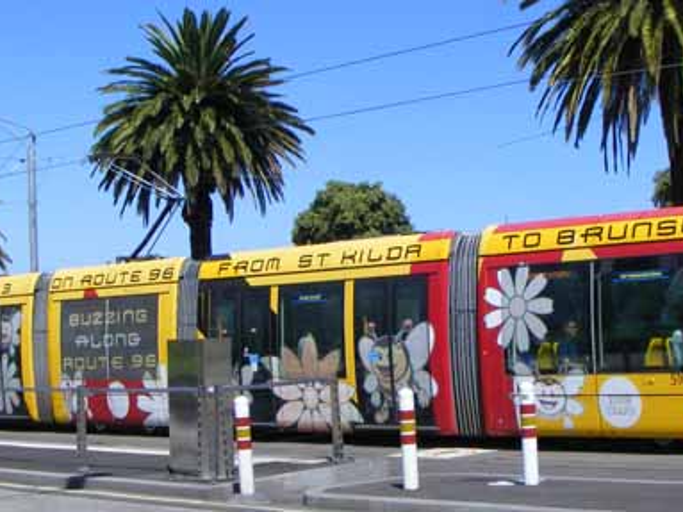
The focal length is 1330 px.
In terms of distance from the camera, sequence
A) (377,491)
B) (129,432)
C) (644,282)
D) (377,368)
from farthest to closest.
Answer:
(129,432)
(377,368)
(644,282)
(377,491)

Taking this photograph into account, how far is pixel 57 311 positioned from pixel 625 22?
1221 centimetres

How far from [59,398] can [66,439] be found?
2.31ft

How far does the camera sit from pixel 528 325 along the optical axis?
17.1 meters

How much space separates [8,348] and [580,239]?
12.5 meters

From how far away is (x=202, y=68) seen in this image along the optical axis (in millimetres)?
35910

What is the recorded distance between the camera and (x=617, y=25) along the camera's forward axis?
2594 centimetres

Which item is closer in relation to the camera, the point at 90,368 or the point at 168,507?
the point at 168,507

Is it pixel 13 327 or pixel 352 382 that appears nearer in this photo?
pixel 352 382

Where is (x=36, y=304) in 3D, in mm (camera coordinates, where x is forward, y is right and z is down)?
(24529, -5585, 882)

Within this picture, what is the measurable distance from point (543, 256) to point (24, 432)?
12095 mm

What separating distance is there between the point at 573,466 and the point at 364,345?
179 inches

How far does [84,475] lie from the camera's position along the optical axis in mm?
15103

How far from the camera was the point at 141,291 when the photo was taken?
22476mm

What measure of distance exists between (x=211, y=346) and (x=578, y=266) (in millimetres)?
5101

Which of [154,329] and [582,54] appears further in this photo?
[582,54]

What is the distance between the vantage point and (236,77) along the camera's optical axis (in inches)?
1424

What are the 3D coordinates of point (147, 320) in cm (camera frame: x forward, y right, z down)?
(2230, -324, 107)

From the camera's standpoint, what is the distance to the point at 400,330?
1856 cm

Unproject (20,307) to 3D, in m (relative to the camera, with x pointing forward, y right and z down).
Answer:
(24.77, -5.94, 0.96)

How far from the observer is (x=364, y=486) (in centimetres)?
1333

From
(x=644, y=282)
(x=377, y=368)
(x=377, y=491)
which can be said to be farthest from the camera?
(x=377, y=368)

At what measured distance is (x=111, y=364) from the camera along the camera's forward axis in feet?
74.8
